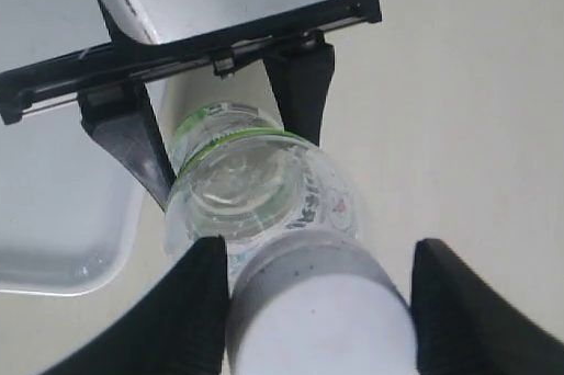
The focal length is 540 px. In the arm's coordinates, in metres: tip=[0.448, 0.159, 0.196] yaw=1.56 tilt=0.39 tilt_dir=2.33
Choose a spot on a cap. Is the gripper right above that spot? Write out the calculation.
Cap: pixel (323, 333)
Where the gripper would land: (208, 151)
Offset right in the image ≈ -0.007 m (as if seen from straight overhead; perspective puts the point's pixel right of the landing spot)
Offset up in the image ≈ -0.002 m
Image right, in the arm's axes = (cos(yaw), sin(yaw)) = (cos(1.56), sin(1.56)) = (0.011, 1.000)
Image up, in the arm's axes = (-sin(yaw), cos(yaw)) = (-1.000, 0.011)
Move = offset right * image right + offset up * image up = -0.007 * (0.011, 1.000) + (-0.002) * (-1.000, 0.011) = (0.002, -0.007) m
Target = tip + move = (0.448, 0.159) + (0.002, -0.007) = (0.450, 0.152) m
Length of the move = sqrt(0.002^2 + (-0.007)^2) = 0.007 m
Lined up (within 0.02 m)? 0.007 < 0.02, so yes
